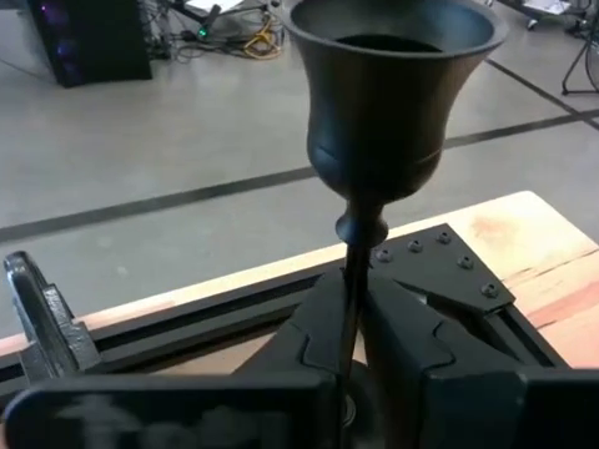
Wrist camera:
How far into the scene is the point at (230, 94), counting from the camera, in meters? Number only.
2.17
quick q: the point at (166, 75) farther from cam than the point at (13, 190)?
yes
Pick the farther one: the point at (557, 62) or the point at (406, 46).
point at (557, 62)
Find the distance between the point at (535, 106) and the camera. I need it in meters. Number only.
2.26
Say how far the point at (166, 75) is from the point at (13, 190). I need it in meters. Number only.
1.06
